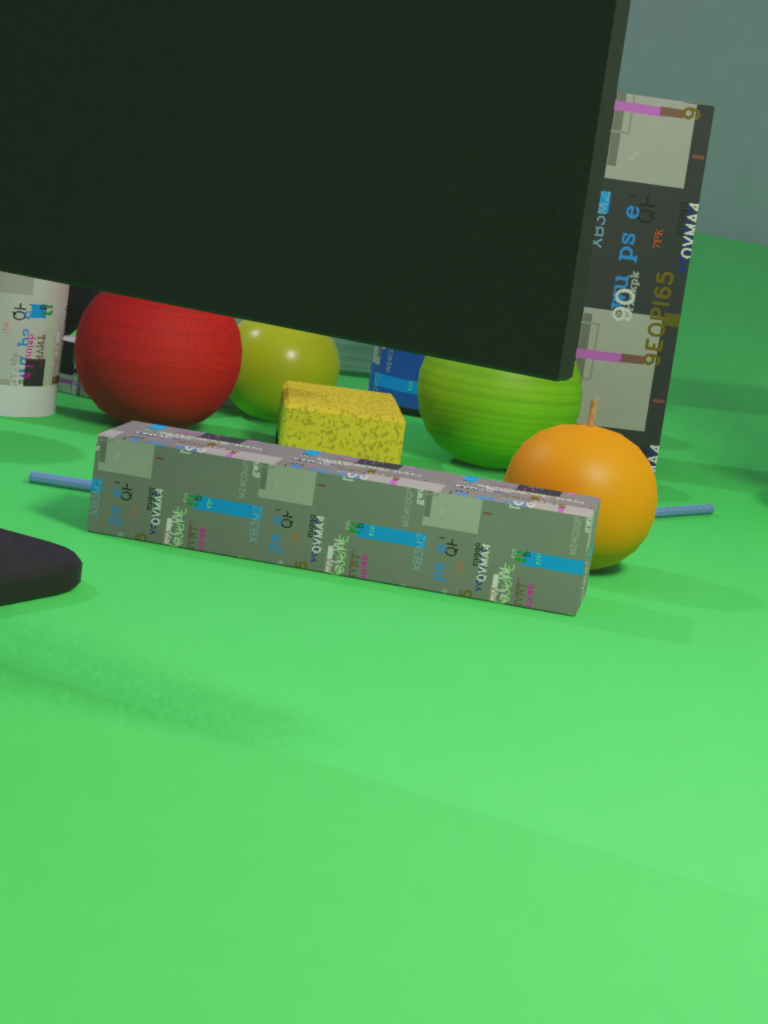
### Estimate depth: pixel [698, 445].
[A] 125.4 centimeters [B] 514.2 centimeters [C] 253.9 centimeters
[A]

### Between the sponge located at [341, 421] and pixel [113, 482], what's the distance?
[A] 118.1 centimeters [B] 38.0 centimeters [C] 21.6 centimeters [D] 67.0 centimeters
[C]

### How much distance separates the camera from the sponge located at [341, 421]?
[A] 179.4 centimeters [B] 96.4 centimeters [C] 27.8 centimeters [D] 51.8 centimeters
[B]

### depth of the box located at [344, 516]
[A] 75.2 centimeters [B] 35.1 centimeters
[A]

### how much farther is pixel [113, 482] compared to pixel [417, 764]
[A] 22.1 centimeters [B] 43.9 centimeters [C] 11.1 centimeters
[A]

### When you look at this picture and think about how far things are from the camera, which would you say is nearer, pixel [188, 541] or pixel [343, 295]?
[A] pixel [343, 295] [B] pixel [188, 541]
[A]

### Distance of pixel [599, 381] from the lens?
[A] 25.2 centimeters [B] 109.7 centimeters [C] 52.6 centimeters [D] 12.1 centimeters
[B]

